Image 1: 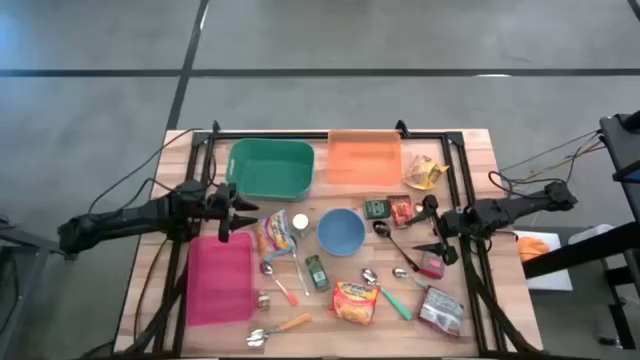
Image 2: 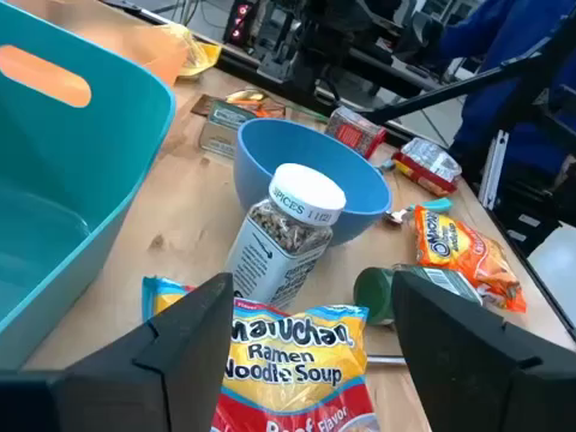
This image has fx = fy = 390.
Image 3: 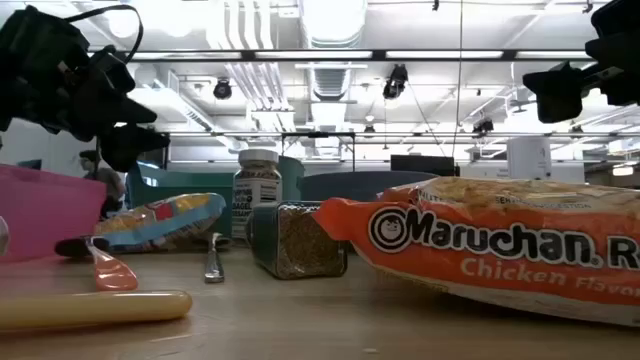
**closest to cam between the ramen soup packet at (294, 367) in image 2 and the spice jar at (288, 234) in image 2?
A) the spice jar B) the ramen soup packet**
B)

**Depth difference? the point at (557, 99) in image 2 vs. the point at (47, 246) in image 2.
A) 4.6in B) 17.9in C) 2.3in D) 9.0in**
B)

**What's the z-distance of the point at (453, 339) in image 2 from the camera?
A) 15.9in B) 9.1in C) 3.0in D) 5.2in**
C)

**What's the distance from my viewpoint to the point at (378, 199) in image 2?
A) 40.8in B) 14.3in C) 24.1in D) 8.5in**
B)

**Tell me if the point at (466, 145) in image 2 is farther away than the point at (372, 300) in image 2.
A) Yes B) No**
A)

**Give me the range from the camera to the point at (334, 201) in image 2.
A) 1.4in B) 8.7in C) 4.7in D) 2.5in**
B)

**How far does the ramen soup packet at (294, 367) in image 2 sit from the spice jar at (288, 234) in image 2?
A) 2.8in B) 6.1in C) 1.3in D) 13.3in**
A)

